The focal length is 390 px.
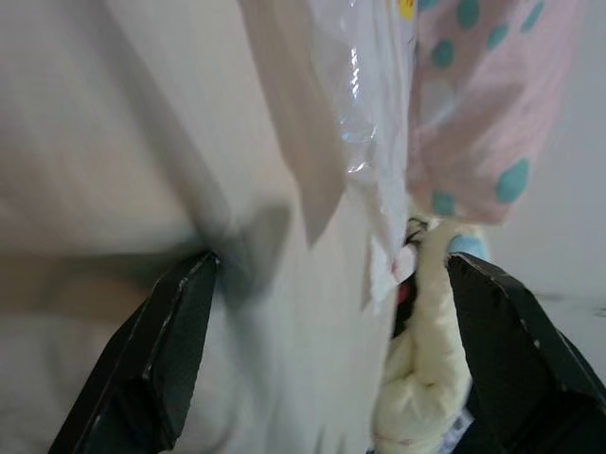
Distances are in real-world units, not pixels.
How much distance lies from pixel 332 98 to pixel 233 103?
0.115 ft

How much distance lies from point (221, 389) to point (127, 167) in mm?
71

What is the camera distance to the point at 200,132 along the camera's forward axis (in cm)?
8.4

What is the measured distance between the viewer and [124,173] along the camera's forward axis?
7.9 centimetres

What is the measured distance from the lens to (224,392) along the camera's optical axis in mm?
115

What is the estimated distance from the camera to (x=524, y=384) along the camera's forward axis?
0.240ft

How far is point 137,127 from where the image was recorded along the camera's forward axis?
77mm

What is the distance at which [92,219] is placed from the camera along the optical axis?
7.8 centimetres

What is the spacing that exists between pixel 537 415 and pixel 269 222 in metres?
0.075

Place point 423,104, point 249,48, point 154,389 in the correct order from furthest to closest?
point 423,104, point 249,48, point 154,389

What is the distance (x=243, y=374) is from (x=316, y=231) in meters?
0.054

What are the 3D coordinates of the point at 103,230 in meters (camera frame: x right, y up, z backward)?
(-0.042, -0.001, -0.081)

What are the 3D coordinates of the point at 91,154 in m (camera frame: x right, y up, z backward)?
(-0.041, 0.013, -0.073)

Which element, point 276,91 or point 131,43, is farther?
point 276,91

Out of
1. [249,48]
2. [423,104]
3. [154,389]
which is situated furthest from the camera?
[423,104]

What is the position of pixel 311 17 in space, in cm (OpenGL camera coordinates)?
(0.2, 5.3, -9.8)

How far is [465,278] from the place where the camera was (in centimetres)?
10.1

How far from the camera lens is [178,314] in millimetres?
77

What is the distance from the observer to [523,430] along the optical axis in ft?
0.238

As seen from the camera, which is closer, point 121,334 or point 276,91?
point 121,334

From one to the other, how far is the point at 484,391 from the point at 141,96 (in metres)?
0.096

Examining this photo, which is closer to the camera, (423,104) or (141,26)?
(141,26)
